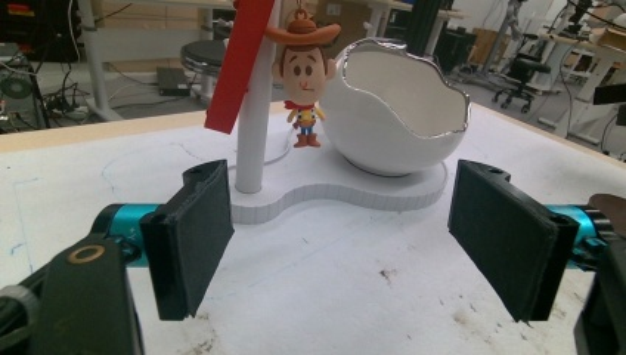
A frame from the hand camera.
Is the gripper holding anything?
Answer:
No, the gripper's jaws are open and empty.
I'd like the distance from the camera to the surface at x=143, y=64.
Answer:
about 215.6 cm
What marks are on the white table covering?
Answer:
It has faint blue lines and some dark smudges.
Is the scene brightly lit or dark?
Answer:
The scene is fairly brightly lit.
